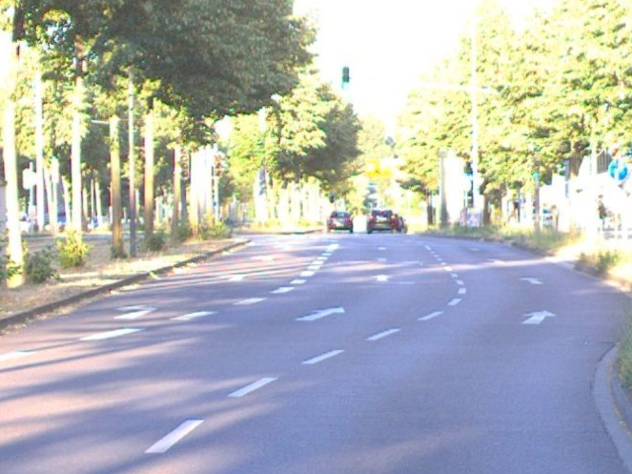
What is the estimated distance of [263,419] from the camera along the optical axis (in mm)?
23268

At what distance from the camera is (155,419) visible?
76.7 ft

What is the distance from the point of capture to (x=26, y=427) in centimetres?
2227

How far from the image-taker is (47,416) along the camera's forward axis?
23362 mm

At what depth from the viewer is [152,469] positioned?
19.0 meters

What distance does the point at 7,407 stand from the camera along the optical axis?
24.3 m

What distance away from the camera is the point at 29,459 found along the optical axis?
64.2ft

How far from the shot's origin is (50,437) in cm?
2131

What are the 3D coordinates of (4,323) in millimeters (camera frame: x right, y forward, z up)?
(-3438, 36227, -957)

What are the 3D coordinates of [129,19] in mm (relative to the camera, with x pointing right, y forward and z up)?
(-3553, 62272, 4093)

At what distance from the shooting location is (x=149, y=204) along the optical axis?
2901 inches
